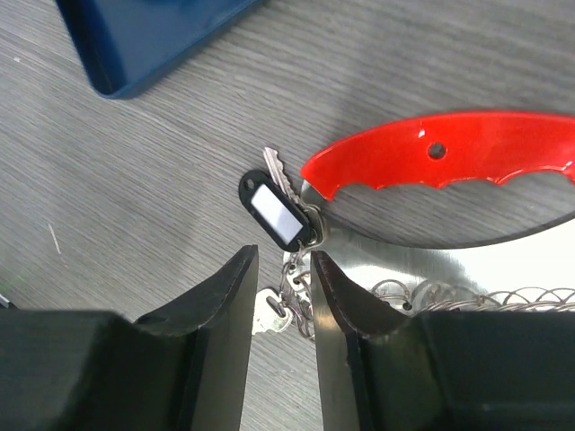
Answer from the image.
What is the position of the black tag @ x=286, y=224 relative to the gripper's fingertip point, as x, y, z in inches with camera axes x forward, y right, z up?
(0.8, 0.1, 0.5)
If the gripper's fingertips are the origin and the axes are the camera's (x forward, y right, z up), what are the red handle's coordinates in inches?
(-0.5, 2.4, 1.7)
